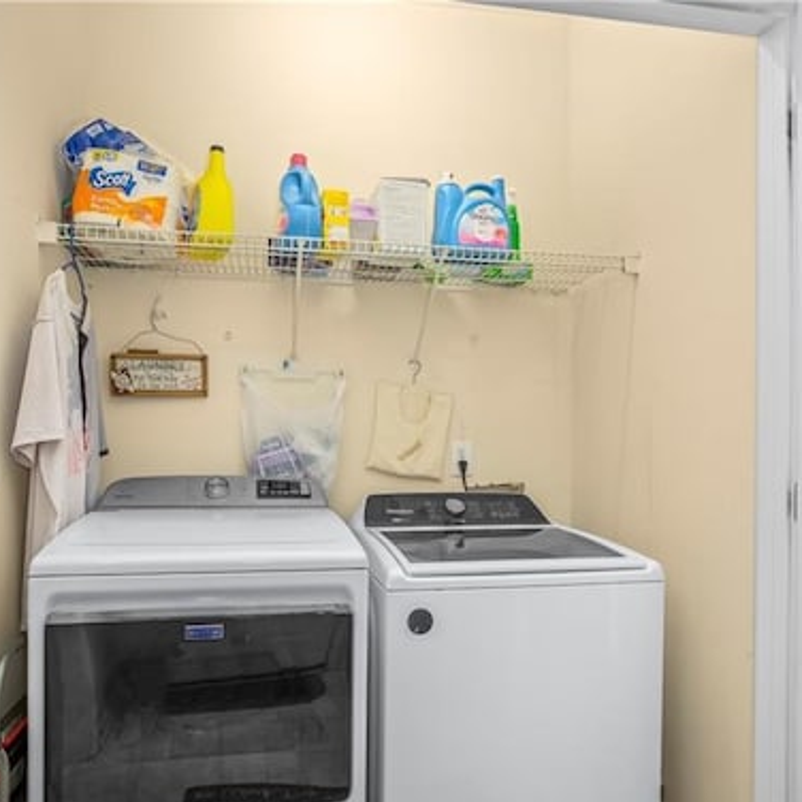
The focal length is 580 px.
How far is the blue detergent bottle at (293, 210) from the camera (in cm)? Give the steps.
Edge pixels: (302, 153), (283, 269)
Actual size: about 35.3 cm
Size in pixels = sqrt((302 - 283)^2 + (269 - 153)^2) = 118 px
Depth = focal length * actual size / size in pixels = 580 * 35.3 / 118 = 173.5 cm
